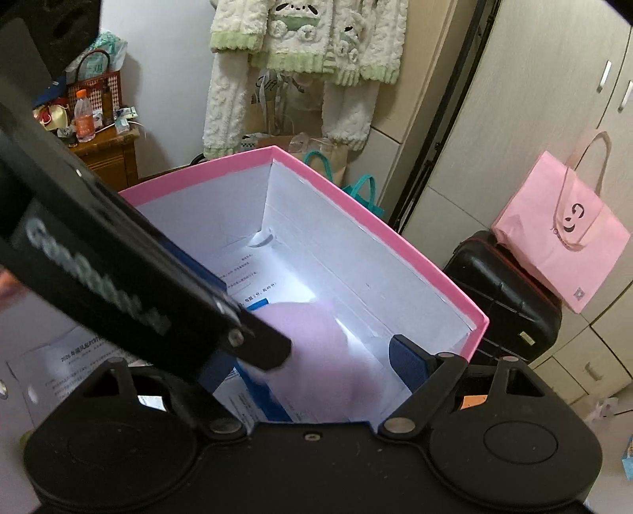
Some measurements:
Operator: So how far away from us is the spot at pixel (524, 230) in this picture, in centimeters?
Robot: 55.3 cm
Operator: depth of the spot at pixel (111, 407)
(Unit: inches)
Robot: 2.1 in
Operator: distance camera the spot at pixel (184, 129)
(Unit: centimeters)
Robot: 116.1 cm
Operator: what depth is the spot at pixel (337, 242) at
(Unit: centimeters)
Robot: 22.0 cm
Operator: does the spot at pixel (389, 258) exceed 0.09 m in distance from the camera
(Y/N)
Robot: Y
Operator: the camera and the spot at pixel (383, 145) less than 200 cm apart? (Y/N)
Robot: Y
